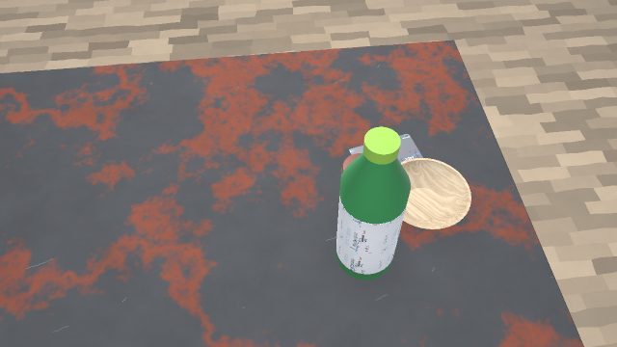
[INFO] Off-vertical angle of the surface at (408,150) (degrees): 90
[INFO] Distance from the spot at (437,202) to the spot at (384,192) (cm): 20
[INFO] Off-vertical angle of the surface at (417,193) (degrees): 89
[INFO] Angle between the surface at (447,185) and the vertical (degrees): 48
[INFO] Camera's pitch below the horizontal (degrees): 53
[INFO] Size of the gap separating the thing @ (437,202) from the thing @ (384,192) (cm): 2
